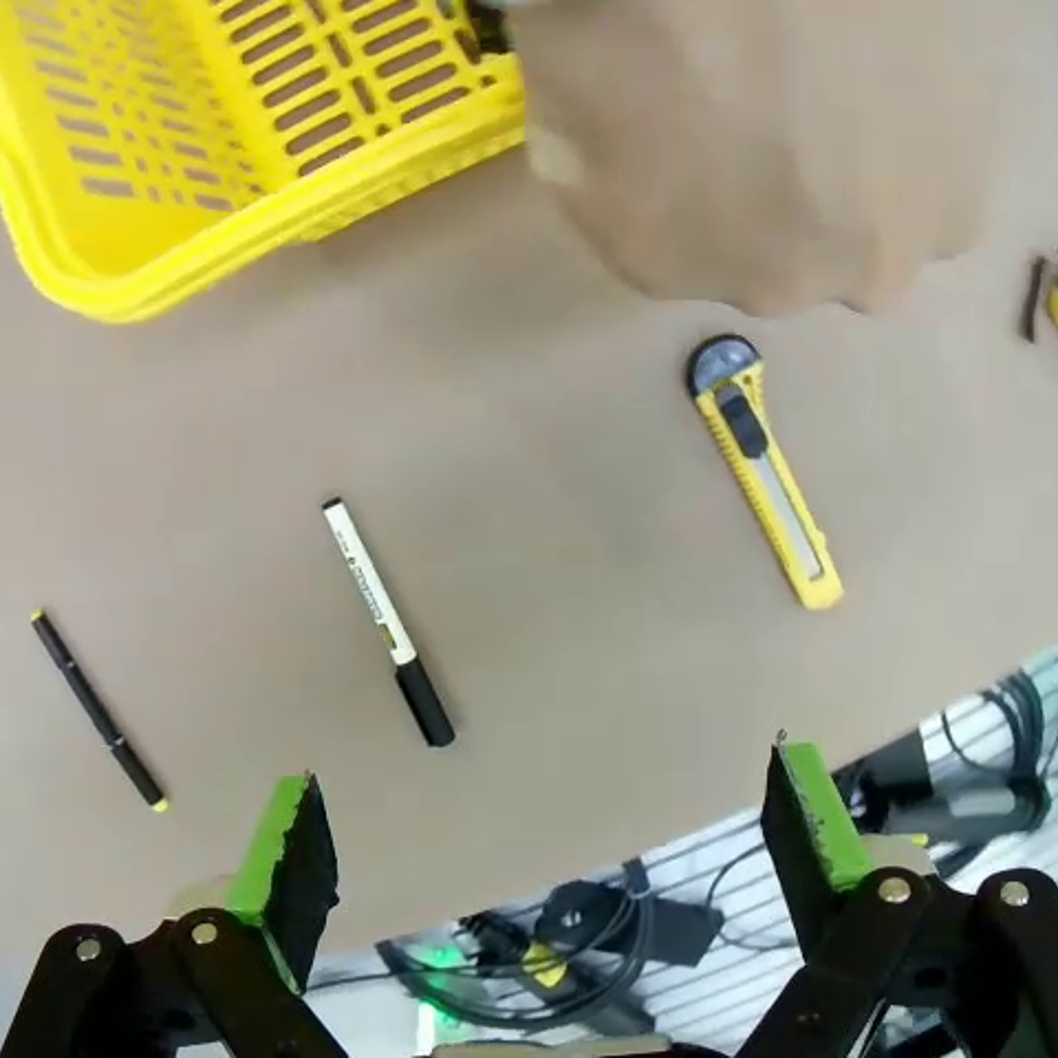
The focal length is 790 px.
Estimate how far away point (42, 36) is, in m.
0.181
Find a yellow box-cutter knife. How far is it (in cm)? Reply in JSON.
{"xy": [726, 364], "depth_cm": 35.4}
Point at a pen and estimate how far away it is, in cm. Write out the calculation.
Pixel: (417, 693)
Edge pixels: (327, 501), (444, 745)
Size in pixels = √((444 − 327)² + (745 − 501)²) = 271 px
Real size ≈ 13.9 cm
Distance from the camera = focal length × real size ÷ size in pixels = 790 × 13.9 ÷ 271 = 40.5 cm
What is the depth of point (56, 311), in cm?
35.0
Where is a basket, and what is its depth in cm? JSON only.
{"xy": [159, 142], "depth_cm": 23.8}
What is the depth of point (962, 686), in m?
0.413
